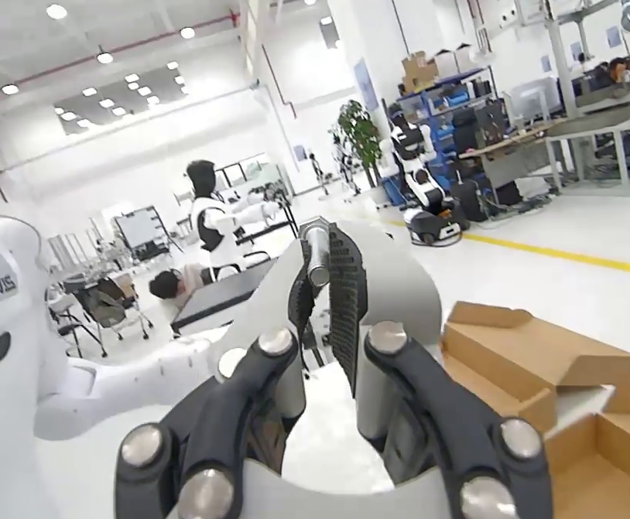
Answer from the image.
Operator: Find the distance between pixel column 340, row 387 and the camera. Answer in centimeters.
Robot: 85.2 centimeters
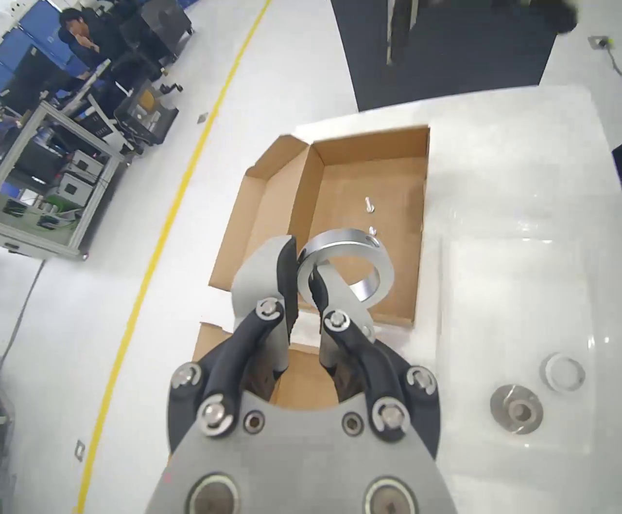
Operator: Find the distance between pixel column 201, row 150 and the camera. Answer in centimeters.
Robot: 214.2 centimeters
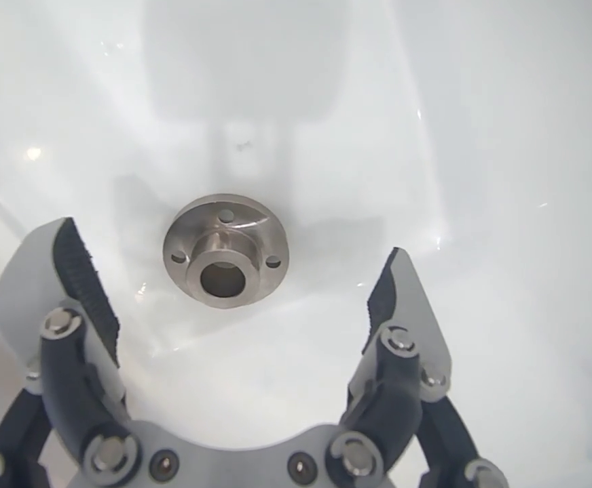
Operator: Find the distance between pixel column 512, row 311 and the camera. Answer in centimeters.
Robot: 18.4 centimeters
